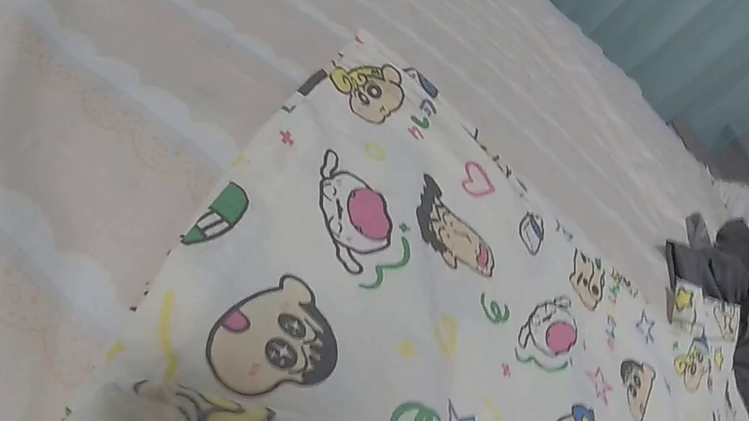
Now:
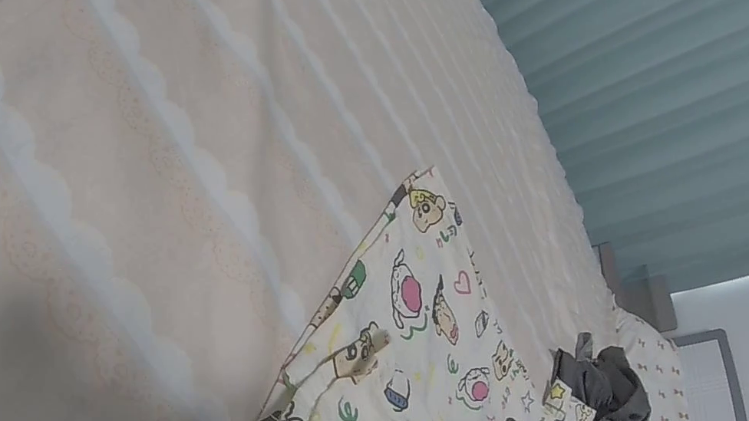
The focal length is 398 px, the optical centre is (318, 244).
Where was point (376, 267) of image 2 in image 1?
[274, 186]
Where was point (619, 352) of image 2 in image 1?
[741, 224]
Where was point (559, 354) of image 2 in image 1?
[671, 248]
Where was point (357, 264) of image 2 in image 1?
[227, 190]
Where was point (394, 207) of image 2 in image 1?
[300, 96]
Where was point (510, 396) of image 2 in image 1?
[618, 327]
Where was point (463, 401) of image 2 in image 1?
[534, 362]
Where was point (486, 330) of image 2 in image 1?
[544, 241]
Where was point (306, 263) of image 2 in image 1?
[111, 211]
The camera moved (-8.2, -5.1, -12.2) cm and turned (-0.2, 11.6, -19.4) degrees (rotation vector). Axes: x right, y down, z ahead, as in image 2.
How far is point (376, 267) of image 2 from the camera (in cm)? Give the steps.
In image 1: (274, 186)
Lens distortion: small
With the camera's turn undone = (274, 186) rotated by (0.2, -11.6, 19.4) degrees = (214, 157)
Shift in x = 214 - 376 = -162 px
Pixels from centre = 214 - 318 = -104 px
Depth = (focal length × move right - pixels from centre × move ahead) / shift = (398 × (-8.2) - (-104) × (-12.2)) / (-162) = (-3263.6 - 1268.8) / (-162) = -4532.4 / (-162) = 28.0 cm
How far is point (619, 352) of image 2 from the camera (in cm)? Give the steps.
In image 1: (741, 224)
Lens distortion: too large to triangulate
Estimated depth ≈ 68.3 cm
